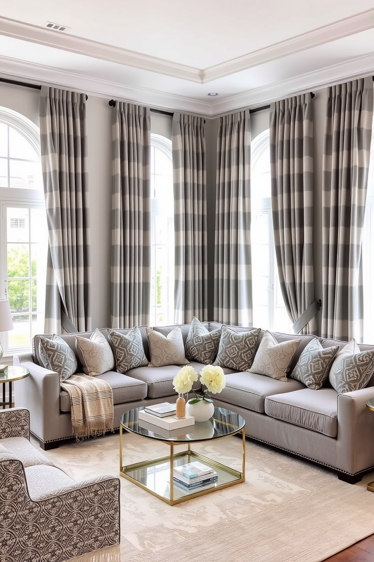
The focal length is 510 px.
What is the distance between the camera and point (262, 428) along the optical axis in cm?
416

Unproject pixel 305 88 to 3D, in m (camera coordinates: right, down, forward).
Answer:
(1.21, -1.97, 5.26)

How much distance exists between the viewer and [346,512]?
3.09 metres

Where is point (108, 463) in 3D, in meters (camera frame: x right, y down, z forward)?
(-0.59, 1.36, 3.83)

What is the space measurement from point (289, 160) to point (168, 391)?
2695mm

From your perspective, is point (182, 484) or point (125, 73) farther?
point (125, 73)

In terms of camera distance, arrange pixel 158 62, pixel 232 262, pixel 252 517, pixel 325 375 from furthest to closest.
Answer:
1. pixel 232 262
2. pixel 158 62
3. pixel 325 375
4. pixel 252 517

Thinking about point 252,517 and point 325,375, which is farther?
point 325,375

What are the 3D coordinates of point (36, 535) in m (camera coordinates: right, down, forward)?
(-0.60, 1.02, 2.06)

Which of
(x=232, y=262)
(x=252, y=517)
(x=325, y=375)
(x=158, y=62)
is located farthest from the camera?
(x=232, y=262)

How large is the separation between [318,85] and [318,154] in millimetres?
674

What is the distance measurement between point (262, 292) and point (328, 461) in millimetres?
2736

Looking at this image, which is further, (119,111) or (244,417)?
(119,111)

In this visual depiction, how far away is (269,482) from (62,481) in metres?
1.61

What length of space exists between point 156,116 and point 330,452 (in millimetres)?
4242

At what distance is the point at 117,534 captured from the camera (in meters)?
2.27

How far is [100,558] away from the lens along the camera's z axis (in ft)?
7.20

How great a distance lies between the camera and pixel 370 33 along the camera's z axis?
13.4 feet

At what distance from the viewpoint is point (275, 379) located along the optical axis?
4.56 meters

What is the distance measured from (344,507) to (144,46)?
4.04m

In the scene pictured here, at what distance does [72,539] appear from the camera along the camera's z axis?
2.15 meters

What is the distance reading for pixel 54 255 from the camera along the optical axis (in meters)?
5.13

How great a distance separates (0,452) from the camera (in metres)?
2.00
